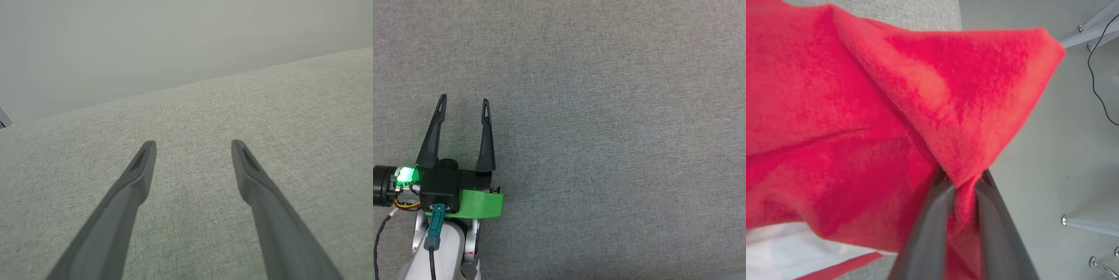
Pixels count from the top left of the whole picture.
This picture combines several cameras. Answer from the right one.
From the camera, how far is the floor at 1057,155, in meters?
roughly 0.760 m
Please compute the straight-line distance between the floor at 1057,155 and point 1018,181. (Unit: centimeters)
roughly 22.8 cm
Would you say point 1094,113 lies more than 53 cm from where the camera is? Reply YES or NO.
YES
